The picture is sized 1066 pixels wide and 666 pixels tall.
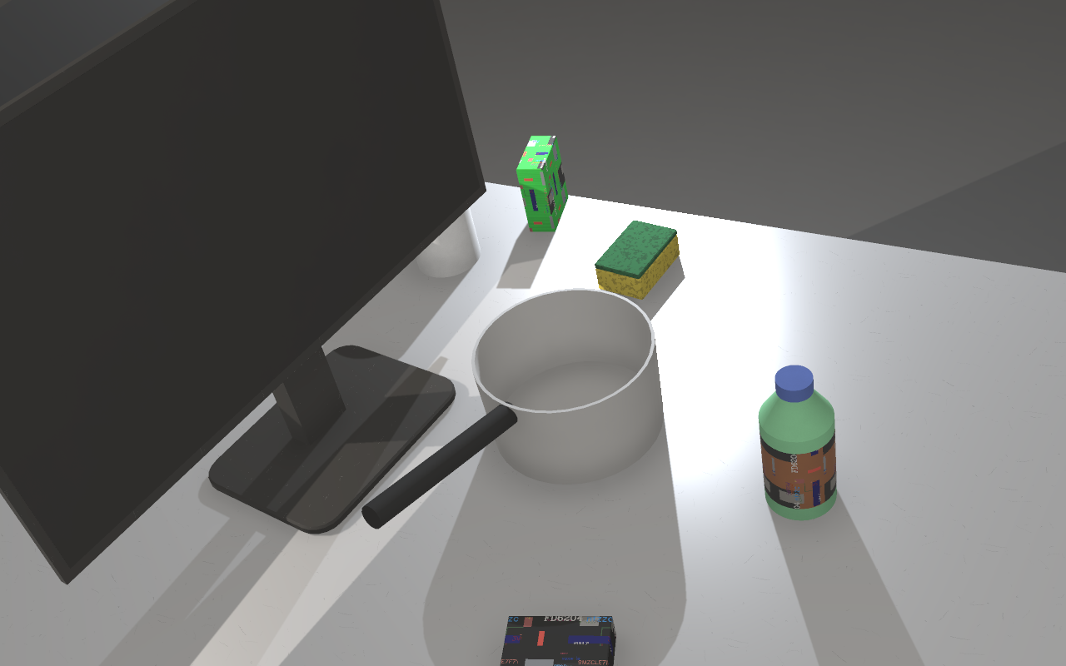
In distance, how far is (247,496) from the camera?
116.0cm

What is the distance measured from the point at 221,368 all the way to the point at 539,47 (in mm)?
2184

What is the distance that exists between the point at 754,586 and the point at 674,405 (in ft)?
0.738

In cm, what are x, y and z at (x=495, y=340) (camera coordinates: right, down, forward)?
(-3.6, 0.8, 116.6)

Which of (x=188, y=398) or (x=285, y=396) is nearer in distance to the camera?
(x=188, y=398)

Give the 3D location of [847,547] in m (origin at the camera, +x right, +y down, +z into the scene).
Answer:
(0.259, 0.177, 1.002)

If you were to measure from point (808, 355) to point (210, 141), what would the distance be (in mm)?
592

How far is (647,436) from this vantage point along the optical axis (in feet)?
3.654

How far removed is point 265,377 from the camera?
110.8 cm

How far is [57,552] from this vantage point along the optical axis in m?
0.967

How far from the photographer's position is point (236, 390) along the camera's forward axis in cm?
108.2

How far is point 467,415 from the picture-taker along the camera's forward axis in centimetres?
120.4

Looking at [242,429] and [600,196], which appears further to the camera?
[600,196]

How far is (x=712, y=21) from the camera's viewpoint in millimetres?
3029

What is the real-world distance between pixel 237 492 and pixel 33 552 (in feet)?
0.674

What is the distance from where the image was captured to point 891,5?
9.598ft

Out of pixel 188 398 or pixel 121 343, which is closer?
pixel 121 343
